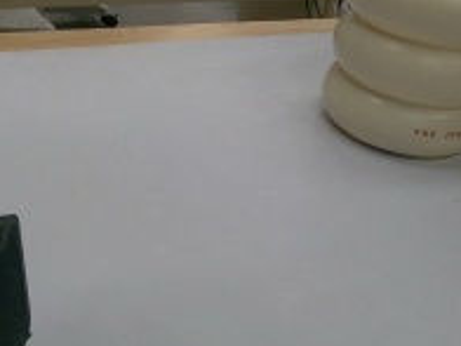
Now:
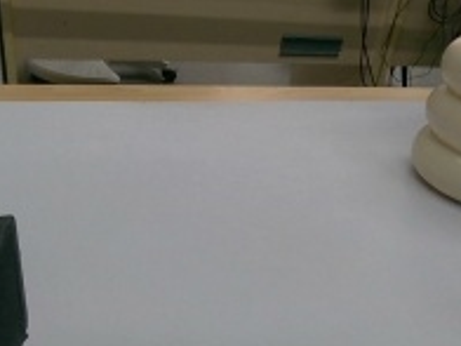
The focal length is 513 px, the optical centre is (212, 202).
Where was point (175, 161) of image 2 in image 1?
[45, 121]
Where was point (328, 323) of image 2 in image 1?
[197, 312]
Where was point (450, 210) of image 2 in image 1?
[363, 157]
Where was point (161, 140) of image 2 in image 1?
[32, 96]
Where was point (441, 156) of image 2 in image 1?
[351, 95]
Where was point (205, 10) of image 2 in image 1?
out of view
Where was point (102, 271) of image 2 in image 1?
out of view
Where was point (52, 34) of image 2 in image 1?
out of view
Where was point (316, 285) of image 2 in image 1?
[190, 264]
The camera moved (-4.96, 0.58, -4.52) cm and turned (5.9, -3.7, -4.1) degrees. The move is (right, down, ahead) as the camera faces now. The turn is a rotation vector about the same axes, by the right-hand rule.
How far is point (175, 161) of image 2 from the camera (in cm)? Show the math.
Same point in image 1: (45, 121)
Lens distortion: small
Corrected for the turn = (45, 121) rotated by (-5.9, 3.7, 4.1) degrees = (87, 165)
Shift in x = 87 - 175 = -88 px
Pixels from centre = 87 - 212 = -125 px
Depth = (focal length * move right - pixels from centre * move ahead) / shift = (513 * (-4.96) - (-125) * (-4.52)) / (-88) = (-2544.48 - 565) / (-88) = -3109.48 / (-88) = 35.3 cm
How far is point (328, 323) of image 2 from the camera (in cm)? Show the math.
Same point in image 1: (197, 312)
Lens distortion: small
Corrected for the turn = (197, 312) rotated by (-5.9, 3.7, 4.1) degrees = (220, 368)
Shift in x = 220 - 328 = -108 px
Pixels from centre = 220 - 212 = 8 px
Depth = (focal length * move right - pixels from centre * move ahead) / shift = (513 * (-4.96) - 8 * (-4.52)) / (-108) = (-2544.48 - (-36.16)) / (-108) = -2508.32 / (-108) = 23.2 cm
